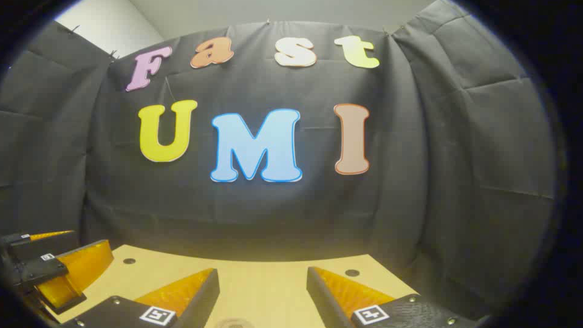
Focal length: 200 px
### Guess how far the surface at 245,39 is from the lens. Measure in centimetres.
76.0cm from the camera.

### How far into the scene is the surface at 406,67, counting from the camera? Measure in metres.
I'd say 0.712m.

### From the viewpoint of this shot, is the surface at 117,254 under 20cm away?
No.

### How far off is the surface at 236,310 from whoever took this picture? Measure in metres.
About 0.325m.

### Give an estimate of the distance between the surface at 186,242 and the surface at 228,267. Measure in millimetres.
243mm

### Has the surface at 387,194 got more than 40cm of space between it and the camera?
Yes.

